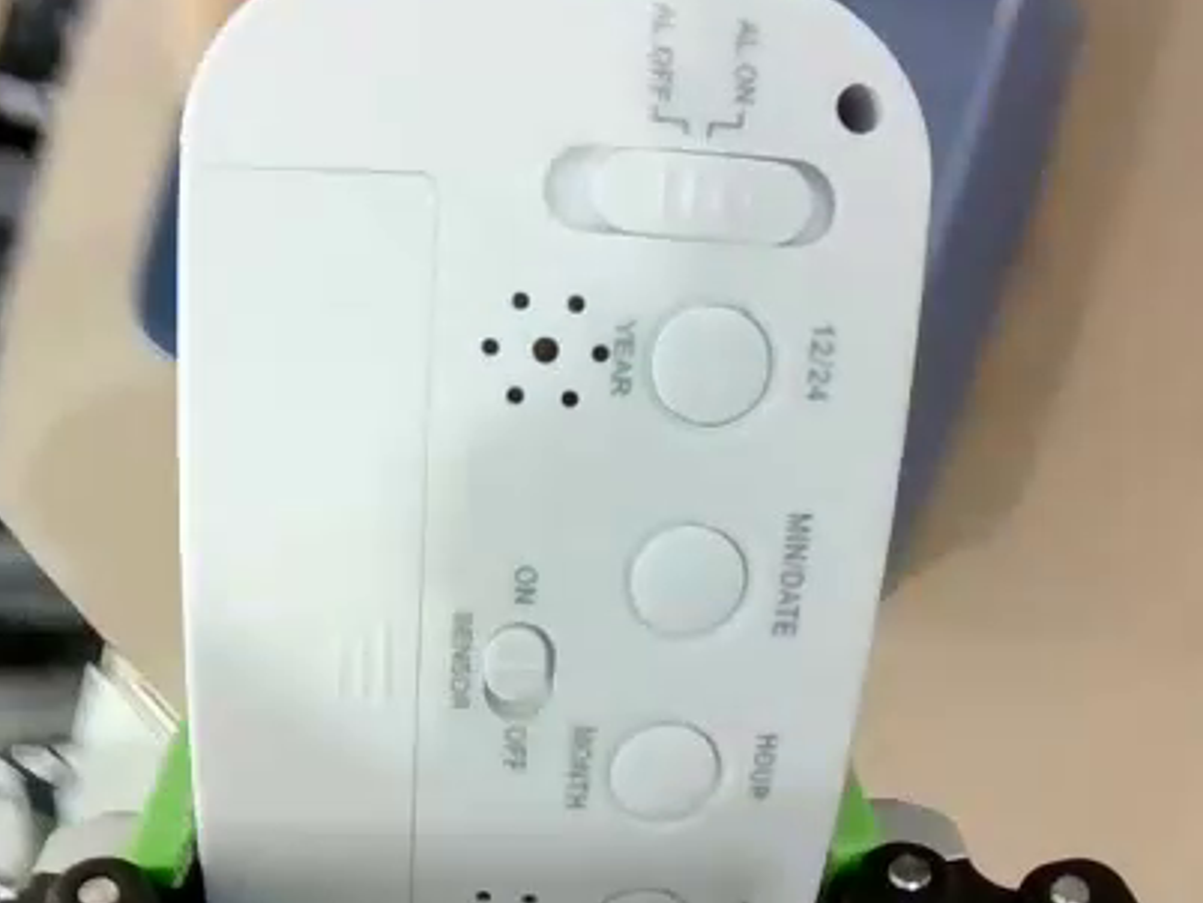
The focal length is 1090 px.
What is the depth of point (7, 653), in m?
2.22
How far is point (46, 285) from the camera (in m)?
0.85
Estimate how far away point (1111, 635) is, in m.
0.31
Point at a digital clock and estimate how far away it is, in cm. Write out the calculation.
Pixel: (540, 441)
Opposite edges: (181, 530), (890, 530)
Apparent size = 890 - 181 = 709 px
Actual size ≈ 6.7 cm
Distance from the camera = focal length × actual size / apparent size = 1090 × 6.7 / 709 = 10.3 cm
